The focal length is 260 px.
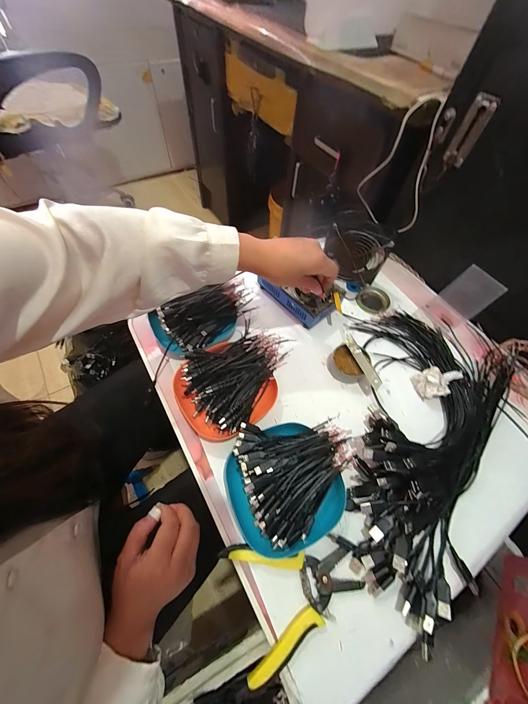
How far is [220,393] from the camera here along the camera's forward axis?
0.372 metres

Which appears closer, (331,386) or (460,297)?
(331,386)

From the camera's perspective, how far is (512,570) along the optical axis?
0.520 m

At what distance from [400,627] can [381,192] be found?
725mm

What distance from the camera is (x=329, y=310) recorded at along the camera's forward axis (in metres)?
0.471

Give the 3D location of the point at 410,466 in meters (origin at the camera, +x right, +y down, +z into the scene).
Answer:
(0.188, 0.147, 0.330)

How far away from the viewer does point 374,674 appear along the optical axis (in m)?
0.270

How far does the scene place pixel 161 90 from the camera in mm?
1328

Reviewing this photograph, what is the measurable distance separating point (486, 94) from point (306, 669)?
0.766 m

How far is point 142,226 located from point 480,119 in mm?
524

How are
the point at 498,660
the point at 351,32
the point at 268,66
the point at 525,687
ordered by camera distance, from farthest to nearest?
1. the point at 268,66
2. the point at 351,32
3. the point at 498,660
4. the point at 525,687

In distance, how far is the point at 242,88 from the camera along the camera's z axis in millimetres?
832

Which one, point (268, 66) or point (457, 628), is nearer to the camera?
point (457, 628)

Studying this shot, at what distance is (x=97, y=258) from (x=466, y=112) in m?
0.577

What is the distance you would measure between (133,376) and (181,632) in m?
0.526

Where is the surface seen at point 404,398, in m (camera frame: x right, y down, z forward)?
(0.236, 0.079, 0.432)

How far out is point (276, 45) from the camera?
58.0 cm

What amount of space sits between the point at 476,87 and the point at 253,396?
0.569 metres

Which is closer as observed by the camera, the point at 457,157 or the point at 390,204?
the point at 457,157

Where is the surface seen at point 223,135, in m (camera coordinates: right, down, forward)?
(-0.196, -1.041, 1.239)

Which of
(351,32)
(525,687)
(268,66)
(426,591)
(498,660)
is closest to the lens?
(426,591)

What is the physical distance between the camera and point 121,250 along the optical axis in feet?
0.904

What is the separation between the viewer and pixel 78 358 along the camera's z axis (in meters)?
0.669
